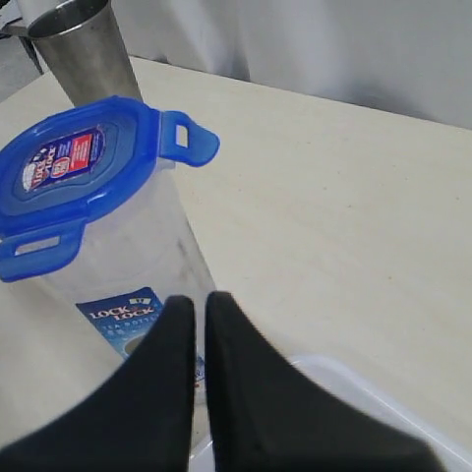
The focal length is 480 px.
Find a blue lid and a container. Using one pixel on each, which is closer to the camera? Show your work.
Blue lid: pixel (70, 169), depth: about 20.3 cm
Container: pixel (81, 206), depth: about 18.1 cm
Compare the depths: 18.1 < 20.3
Closer to the camera: container
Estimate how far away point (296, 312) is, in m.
0.336
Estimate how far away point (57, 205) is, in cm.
18.5
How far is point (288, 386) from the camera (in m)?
0.073
